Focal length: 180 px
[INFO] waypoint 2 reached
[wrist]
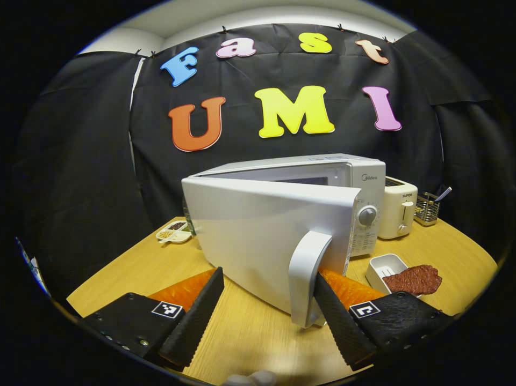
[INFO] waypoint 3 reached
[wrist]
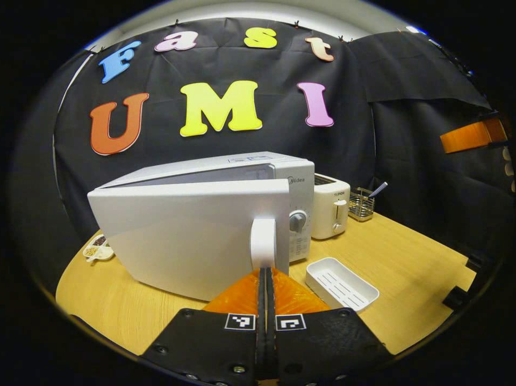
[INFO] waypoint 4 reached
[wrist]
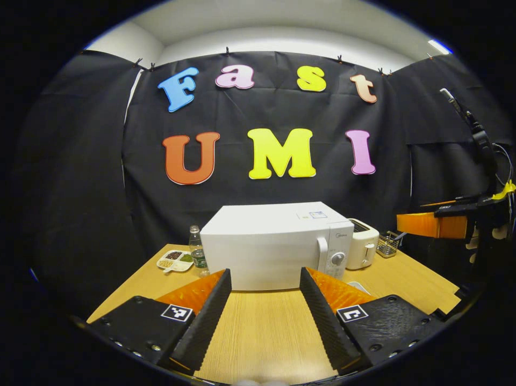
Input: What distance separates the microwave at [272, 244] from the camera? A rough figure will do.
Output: 39 centimetres.
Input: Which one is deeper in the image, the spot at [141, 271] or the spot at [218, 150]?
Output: The spot at [218, 150].
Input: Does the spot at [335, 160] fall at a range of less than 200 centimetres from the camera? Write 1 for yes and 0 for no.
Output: 1
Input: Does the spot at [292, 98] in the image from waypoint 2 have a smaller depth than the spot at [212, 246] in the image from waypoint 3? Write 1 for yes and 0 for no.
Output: 0
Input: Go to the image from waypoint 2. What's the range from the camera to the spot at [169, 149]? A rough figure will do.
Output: 74 centimetres.
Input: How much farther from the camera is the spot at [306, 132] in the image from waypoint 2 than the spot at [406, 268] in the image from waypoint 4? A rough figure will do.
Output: 29 centimetres.
